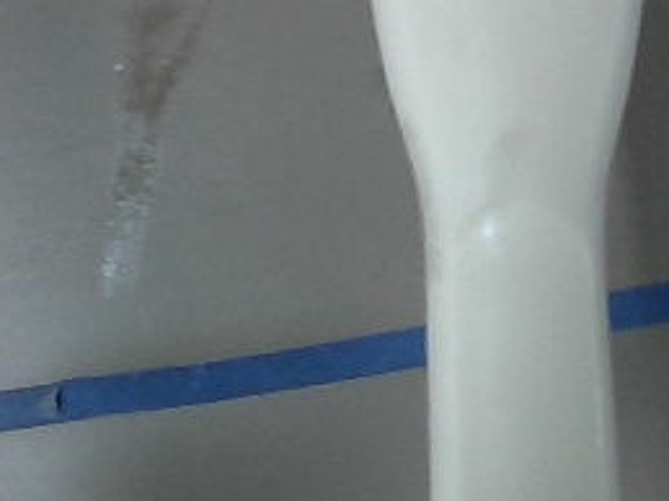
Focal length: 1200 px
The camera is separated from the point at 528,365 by 142 millimetres.
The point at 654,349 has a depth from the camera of 295 millimetres.
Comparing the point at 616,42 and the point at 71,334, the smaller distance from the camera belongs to the point at 616,42.
